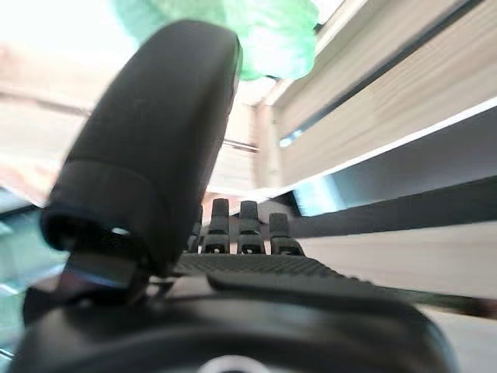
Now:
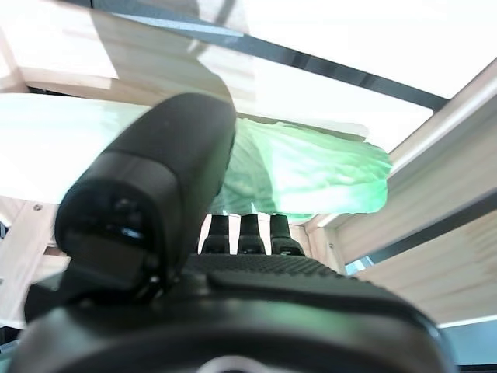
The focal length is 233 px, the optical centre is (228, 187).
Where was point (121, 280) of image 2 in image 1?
on the gripper
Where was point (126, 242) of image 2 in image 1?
on the gripper
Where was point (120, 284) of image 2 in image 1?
on the gripper
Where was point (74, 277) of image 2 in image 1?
on the gripper
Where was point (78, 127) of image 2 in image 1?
out of view
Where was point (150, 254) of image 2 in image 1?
on the gripper
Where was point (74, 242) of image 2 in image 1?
on the gripper
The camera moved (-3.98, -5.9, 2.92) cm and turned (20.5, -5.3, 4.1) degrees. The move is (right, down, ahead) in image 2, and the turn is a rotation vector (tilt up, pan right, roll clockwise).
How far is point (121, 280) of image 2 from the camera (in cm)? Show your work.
Same point in image 1: it moves with the camera, so can't triangulate
Depth ~ 4.8 cm
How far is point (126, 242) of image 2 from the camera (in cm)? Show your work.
Same point in image 1: it moves with the camera, so can't triangulate
Depth ~ 5.2 cm
